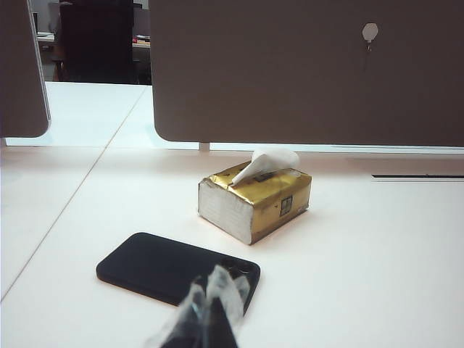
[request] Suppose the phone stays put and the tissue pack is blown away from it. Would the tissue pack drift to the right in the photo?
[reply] yes
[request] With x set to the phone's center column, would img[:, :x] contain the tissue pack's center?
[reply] no
